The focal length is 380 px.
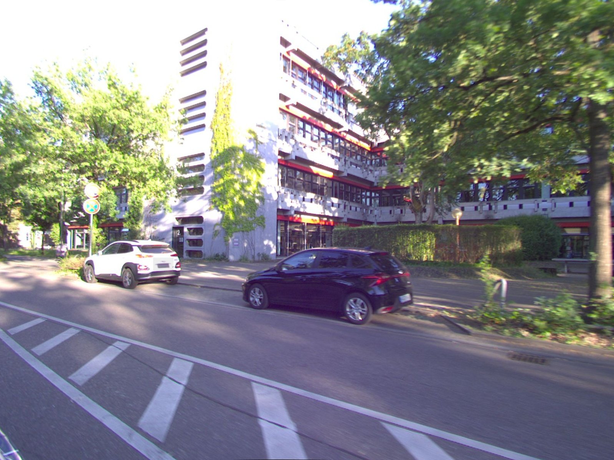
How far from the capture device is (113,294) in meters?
10.7

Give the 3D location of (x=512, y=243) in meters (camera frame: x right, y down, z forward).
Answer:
(9.15, 0.57, 17.78)

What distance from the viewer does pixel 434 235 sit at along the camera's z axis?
17.2 meters

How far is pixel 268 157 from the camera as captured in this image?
88.4 feet

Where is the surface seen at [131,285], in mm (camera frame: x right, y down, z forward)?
(-5603, 1711, 11908)

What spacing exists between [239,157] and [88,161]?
10.0 meters

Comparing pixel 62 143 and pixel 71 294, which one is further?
pixel 62 143

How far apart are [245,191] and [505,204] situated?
24.5 m

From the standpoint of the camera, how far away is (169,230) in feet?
88.6

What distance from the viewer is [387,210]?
41820 millimetres

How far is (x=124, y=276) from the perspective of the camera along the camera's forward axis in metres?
12.1

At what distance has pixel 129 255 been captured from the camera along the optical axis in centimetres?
1212

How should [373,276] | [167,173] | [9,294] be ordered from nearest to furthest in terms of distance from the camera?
[373,276]
[9,294]
[167,173]

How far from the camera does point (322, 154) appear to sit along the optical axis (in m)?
33.4

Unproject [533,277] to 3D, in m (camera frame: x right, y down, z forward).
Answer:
(9.31, 1.91, 16.45)

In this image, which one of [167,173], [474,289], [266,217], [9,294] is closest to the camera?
[9,294]

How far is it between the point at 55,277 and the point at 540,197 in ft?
116

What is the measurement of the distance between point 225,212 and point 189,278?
9.40 meters

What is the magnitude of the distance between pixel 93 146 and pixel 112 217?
16412 millimetres

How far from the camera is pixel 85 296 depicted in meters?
10.2

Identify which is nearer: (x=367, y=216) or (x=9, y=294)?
(x=9, y=294)

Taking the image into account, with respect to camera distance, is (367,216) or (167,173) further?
(367,216)

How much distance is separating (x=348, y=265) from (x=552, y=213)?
3211cm
